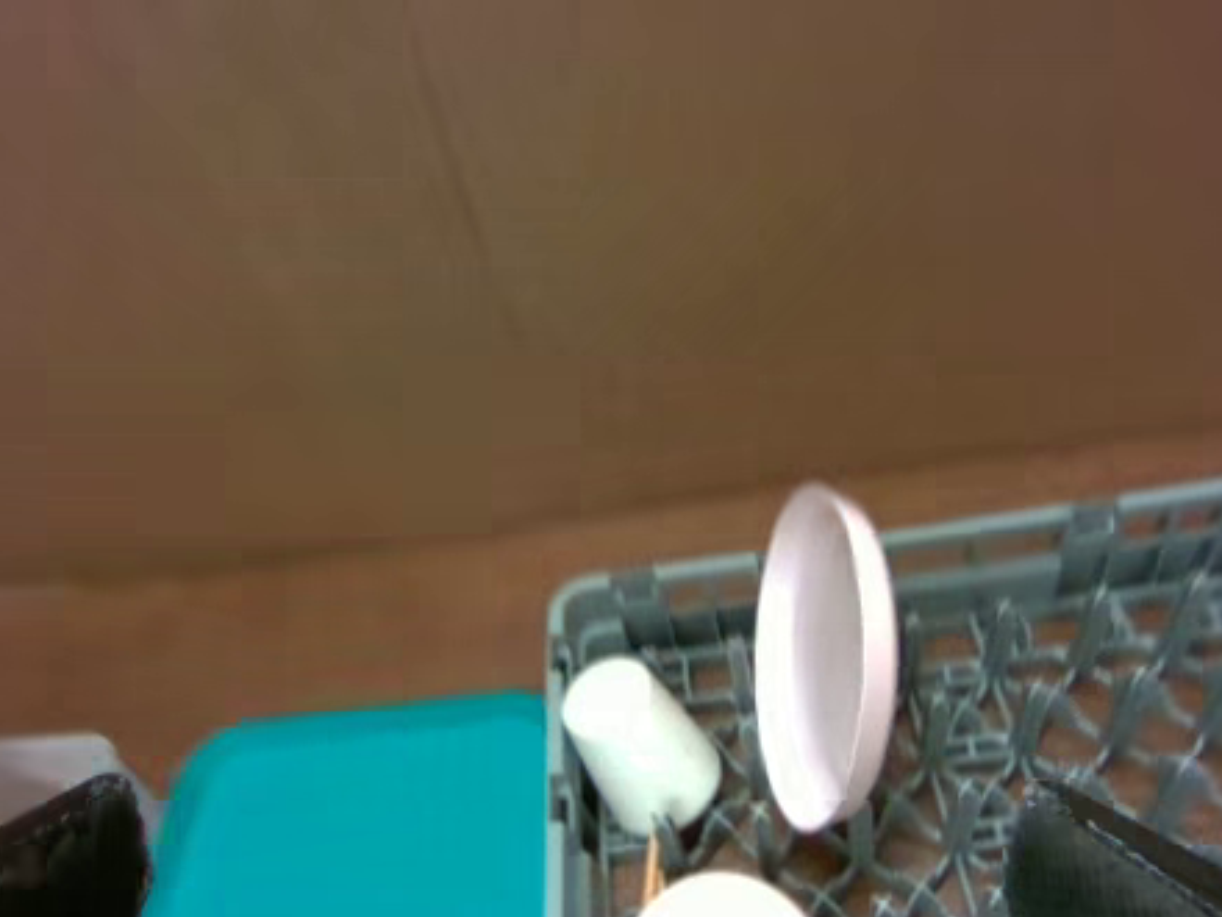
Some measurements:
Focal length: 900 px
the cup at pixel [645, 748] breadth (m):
0.061
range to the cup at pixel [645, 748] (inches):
19.7
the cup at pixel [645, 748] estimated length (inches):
4.1
